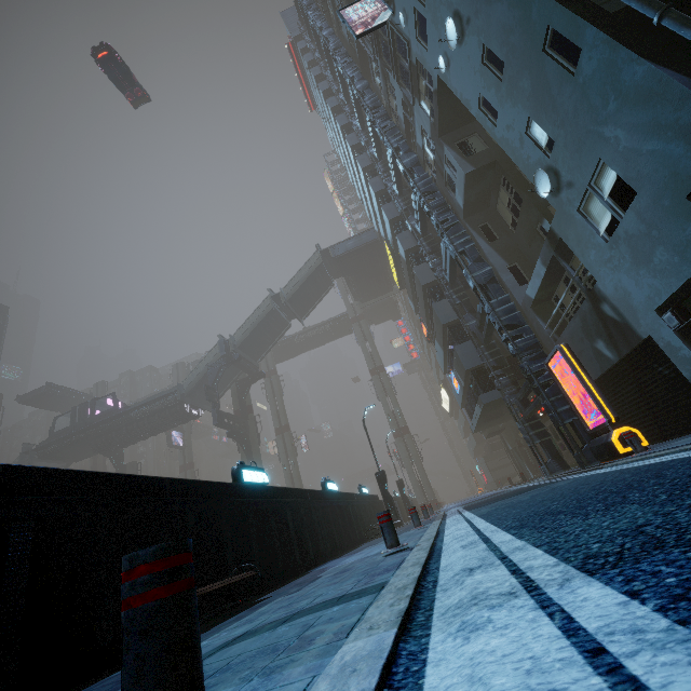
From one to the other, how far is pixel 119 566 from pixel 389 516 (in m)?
3.68

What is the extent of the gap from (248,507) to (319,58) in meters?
41.2

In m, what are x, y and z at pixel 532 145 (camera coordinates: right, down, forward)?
(5.76, -6.16, 10.62)

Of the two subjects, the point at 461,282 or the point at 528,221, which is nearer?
the point at 528,221

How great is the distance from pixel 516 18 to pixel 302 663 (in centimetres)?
1356

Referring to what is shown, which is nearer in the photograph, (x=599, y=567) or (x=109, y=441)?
(x=599, y=567)

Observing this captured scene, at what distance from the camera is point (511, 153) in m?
11.9

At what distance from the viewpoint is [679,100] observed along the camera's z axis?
6.19 meters

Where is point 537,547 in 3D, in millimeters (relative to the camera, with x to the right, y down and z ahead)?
(1279, 1352, 2307)

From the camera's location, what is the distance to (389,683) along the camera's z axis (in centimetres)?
115

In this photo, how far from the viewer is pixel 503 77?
10.7m

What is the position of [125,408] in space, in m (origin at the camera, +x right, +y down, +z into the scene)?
(-23.09, 6.64, 36.31)

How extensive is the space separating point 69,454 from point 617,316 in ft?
163

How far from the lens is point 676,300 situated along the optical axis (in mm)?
8203

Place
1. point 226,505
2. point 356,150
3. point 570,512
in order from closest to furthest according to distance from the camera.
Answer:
point 570,512 → point 226,505 → point 356,150

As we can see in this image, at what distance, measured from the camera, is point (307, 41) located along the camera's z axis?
35.6 meters

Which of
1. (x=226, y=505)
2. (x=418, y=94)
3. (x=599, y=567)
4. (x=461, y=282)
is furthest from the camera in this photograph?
(x=461, y=282)

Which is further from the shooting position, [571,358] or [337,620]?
[571,358]

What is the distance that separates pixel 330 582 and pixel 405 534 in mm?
5742

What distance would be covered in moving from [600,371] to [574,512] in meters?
11.0

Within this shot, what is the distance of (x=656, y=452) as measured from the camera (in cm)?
702

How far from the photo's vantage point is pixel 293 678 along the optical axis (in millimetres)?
1450

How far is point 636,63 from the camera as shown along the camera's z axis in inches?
262
